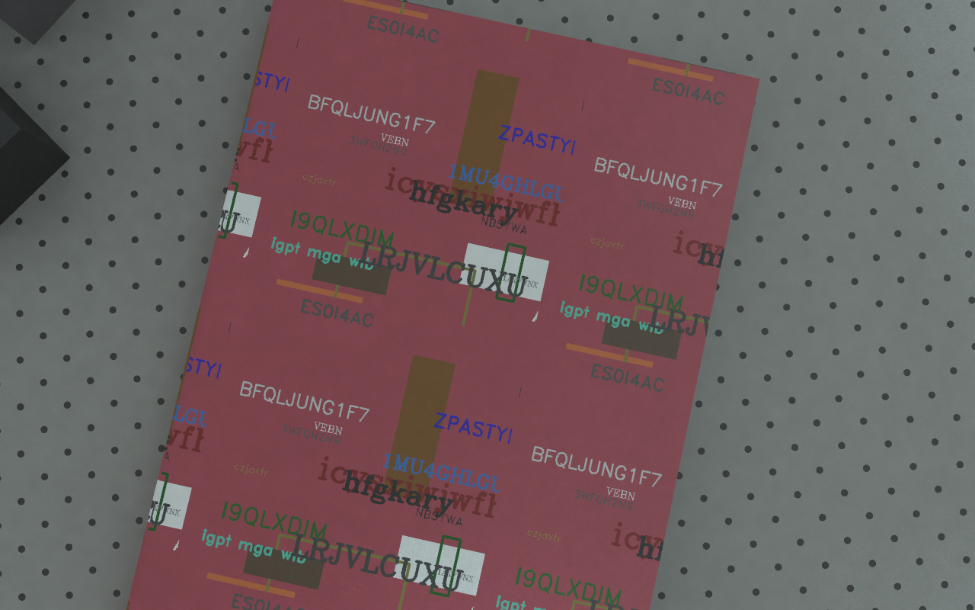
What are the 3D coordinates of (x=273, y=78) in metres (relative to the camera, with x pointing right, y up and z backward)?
(-0.071, 0.075, -0.399)

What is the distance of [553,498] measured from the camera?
0.39 m

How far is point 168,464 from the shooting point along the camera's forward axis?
15.32 inches

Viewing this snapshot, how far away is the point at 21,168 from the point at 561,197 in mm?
178

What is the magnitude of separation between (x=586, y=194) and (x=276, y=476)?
0.14 meters

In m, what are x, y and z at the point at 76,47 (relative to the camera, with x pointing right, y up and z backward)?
(-0.144, 0.090, -0.422)

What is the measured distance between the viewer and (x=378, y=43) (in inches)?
15.76

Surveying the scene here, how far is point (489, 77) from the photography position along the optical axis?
0.40m

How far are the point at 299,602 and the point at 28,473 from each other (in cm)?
10.7

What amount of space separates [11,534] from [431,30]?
222 millimetres

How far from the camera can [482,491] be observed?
1.275ft

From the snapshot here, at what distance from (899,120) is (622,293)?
0.12m

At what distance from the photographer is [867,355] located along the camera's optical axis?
0.41 meters

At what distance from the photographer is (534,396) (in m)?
0.39

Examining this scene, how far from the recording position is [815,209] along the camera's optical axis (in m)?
0.42

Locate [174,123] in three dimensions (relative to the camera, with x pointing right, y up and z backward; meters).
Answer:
(-0.110, 0.063, -0.420)

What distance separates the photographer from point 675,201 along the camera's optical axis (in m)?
0.40

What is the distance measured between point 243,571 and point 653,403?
14.3 centimetres
